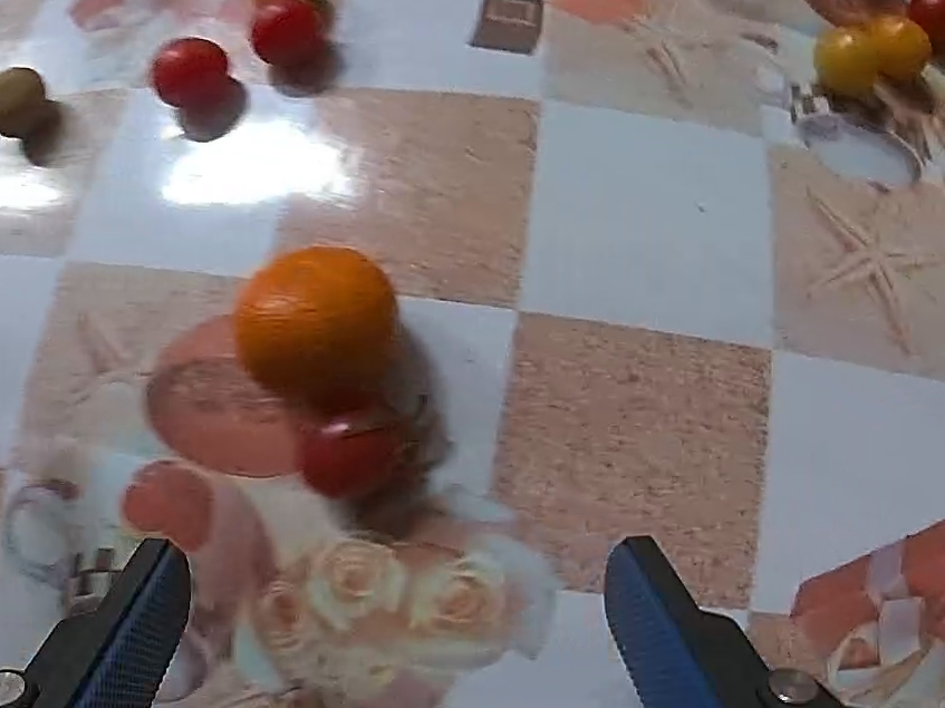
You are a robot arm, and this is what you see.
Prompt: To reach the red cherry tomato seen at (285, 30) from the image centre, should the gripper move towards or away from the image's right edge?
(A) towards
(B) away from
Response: (B)

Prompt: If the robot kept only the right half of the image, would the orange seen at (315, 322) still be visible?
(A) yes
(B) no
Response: (B)

